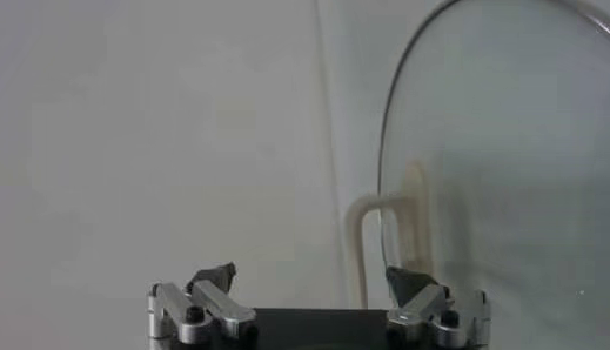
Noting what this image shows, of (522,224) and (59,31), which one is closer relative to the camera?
(522,224)

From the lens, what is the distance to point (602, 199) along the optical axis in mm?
146

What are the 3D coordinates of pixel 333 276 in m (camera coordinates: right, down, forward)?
(0.044, 0.160, 0.609)

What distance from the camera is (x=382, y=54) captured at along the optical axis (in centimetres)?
35.3

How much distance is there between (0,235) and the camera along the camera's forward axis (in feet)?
1.874

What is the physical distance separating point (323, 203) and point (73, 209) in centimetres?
38.3

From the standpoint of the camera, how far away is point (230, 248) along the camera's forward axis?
597 millimetres

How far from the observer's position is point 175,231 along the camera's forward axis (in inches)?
23.24

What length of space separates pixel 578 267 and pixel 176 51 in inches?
22.50

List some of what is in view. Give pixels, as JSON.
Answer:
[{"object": "handle", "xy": [355, 236]}, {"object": "glass", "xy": [531, 196]}]

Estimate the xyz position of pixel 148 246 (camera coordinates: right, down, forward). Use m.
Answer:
(-0.241, 0.109, 0.588)

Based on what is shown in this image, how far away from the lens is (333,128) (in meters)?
0.582

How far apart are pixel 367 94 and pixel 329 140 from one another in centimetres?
19.9

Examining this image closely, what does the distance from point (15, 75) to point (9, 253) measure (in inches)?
10.57

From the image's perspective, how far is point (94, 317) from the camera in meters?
0.585

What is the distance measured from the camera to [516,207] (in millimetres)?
195

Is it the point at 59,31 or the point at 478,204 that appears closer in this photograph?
the point at 478,204
